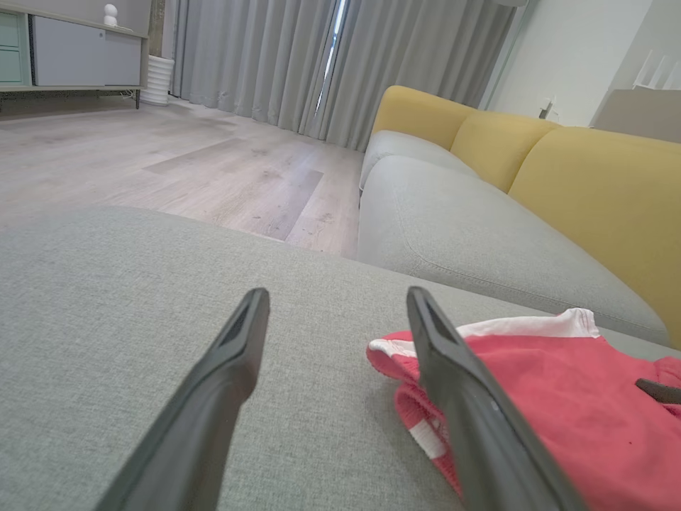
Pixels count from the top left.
Check whether the distance from the camera to the surface at 242,75 exceeds 2.1 metres.
Answer:
yes
Of the surface at 335,421 and the surface at 630,123, which has the smaller depth? Reply in plain English.
Answer:
Comparing the surface at 335,421 and the surface at 630,123, the smaller distance from the camera belongs to the surface at 335,421.
please estimate depth for the surface at 301,163
(Unit: m) Reply in plain English.
Answer:
From the viewpoint of this photo, the surface at 301,163 is 2.42 metres away.
From the camera, how far is the surface at 113,219? (Unit: m) Reply in plain English.
Answer:
Seen from the camera, the surface at 113,219 lies at a depth of 0.37 metres.
the depth at the surface at 333,190? (Unit: m) Reply in plain English.
Answer:
The surface at 333,190 lies at roughly 2.03 metres from the camera.
Please report the distance between the lens and the surface at 468,104. (Unit: m) Reply in plain English.
Answer:
Relative to the camera, the surface at 468,104 sits at a depth of 3.35 metres.
Any idea how far the surface at 630,123 is from the surface at 335,421? (Unit: m) Reply in plain English.
Answer:
The 3D distance between the surface at 630,123 and the surface at 335,421 comes to 1.80 metres.
